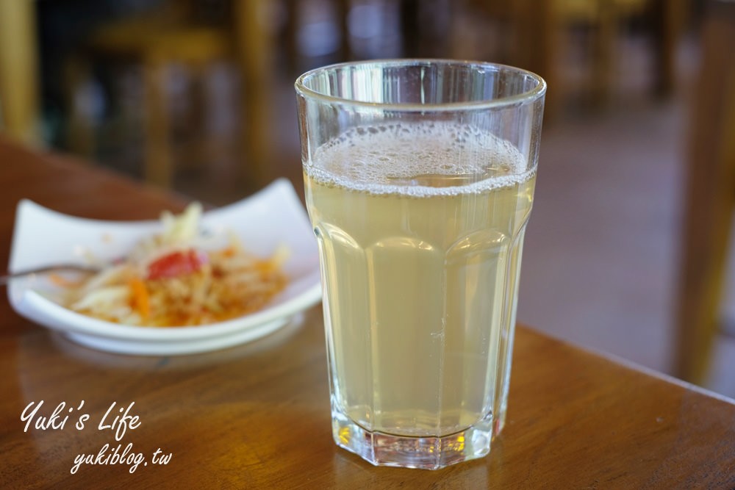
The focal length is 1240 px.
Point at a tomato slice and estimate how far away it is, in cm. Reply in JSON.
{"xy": [176, 264], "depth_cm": 59.8}
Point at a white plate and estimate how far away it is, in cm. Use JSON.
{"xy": [120, 236], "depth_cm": 67.1}
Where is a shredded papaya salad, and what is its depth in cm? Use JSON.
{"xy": [178, 280], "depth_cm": 59.5}
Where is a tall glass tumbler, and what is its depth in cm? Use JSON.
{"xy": [419, 247], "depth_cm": 48.4}
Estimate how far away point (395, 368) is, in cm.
50.5
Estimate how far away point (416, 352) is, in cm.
50.1
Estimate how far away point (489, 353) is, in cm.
51.3
